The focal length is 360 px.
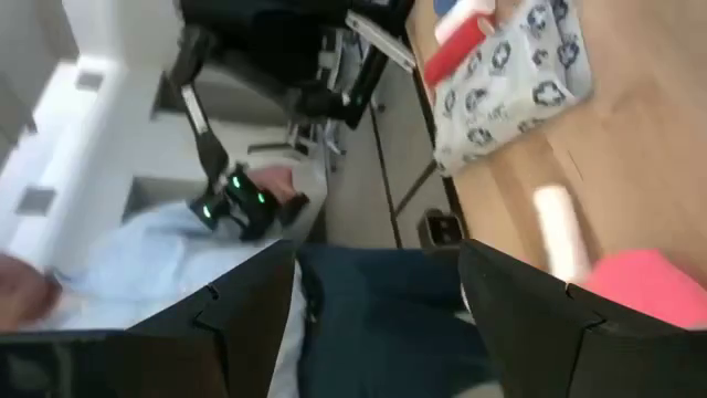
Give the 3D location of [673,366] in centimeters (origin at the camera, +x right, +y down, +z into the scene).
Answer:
(4.0, 2.1, 4.4)

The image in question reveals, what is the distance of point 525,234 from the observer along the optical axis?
0.349m

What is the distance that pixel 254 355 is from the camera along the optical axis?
0.073 meters

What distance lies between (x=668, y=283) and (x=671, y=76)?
0.449ft

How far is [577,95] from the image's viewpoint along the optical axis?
0.298 m

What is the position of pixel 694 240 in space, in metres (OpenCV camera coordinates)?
(0.212, 0.025, 0.219)

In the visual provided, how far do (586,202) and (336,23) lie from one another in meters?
0.534

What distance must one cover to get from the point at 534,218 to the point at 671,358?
32.5 cm

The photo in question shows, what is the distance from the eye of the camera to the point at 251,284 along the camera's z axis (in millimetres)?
74

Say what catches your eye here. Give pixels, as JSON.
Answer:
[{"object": "light shirt", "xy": [144, 275]}]

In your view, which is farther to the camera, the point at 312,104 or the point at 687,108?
the point at 312,104

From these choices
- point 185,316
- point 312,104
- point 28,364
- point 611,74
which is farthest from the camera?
point 312,104

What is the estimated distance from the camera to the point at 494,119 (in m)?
0.347

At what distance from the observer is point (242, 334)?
0.218ft

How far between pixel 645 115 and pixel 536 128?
99mm

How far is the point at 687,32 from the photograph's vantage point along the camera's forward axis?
23.1 cm

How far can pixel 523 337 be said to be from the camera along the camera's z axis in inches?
2.95

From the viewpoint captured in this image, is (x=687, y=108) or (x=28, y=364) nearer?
(x=28, y=364)
